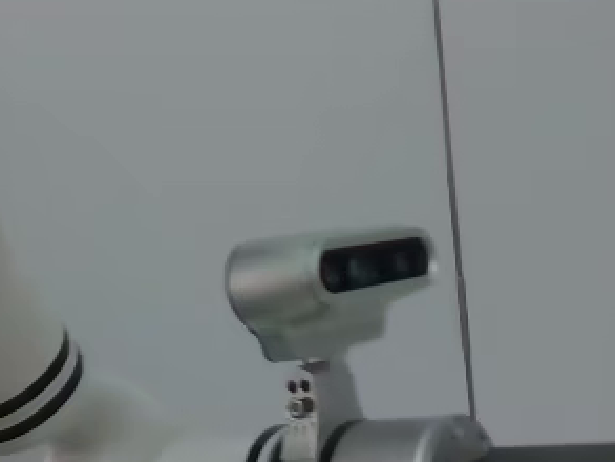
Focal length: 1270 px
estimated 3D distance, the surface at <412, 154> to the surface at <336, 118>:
52 millimeters
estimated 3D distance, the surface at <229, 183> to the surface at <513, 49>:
196 millimeters
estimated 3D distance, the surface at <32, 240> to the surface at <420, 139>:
248 millimeters
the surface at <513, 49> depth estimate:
792 millimeters
